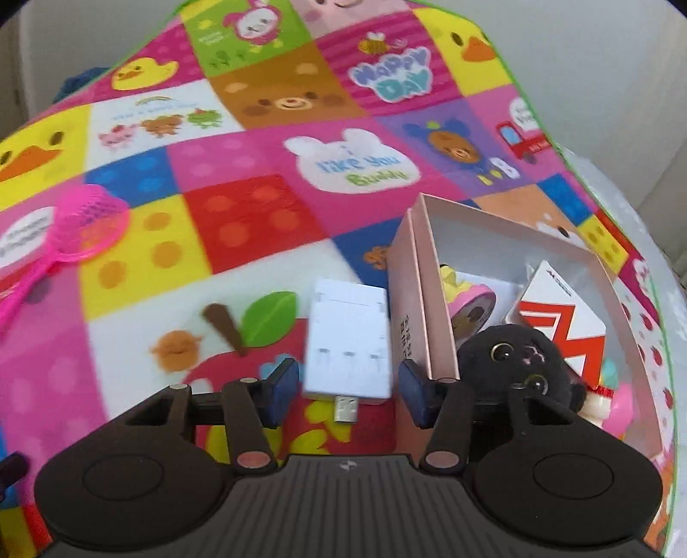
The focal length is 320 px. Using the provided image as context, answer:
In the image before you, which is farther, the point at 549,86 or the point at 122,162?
the point at 549,86

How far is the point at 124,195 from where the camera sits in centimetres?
22.5

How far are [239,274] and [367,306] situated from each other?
90 millimetres

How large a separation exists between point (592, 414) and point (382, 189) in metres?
0.275

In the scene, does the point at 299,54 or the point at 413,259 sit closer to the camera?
the point at 413,259

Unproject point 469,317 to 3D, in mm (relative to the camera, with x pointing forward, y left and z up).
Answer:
(178, -71, -17)

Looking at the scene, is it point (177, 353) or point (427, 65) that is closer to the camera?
point (177, 353)

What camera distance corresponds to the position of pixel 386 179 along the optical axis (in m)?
0.324

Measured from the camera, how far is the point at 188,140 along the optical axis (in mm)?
297

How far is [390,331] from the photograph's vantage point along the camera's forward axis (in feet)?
0.671

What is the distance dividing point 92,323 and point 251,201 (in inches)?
6.40

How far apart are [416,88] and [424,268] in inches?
17.45

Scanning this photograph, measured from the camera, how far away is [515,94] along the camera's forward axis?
1.561 feet

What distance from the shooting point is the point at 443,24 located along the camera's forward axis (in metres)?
0.424

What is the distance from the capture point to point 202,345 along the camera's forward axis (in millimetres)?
176

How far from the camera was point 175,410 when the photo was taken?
0.234 ft

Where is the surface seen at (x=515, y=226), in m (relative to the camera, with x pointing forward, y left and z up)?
(0.218, -0.128, 0.048)
